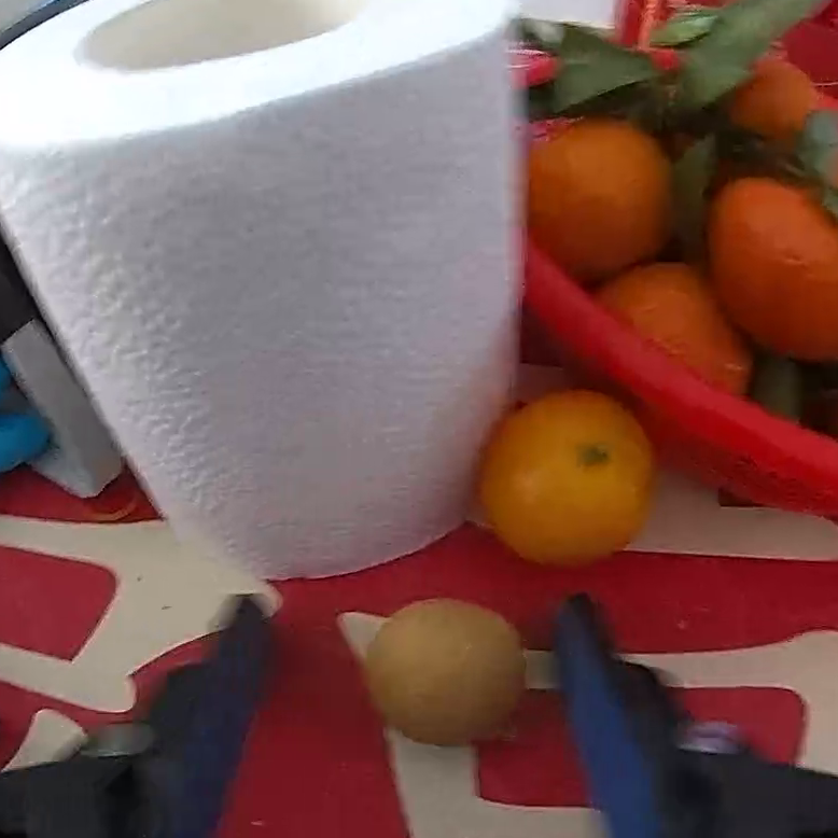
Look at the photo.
**Which way in the image would the tall paper roll need to slide to cover the small brown-green fruit at <445, 670>, right or left?**
right

**Sweeping your eyes left to right across the picture, which one do you see second, the small brown-green fruit at <445, 670> or the tall paper roll?**
the small brown-green fruit

**Suppose a depth-based mist overlay is applied to the picture. Which of the tall paper roll or the small brown-green fruit at <445, 670> would be hidden less by the mist?**
the tall paper roll

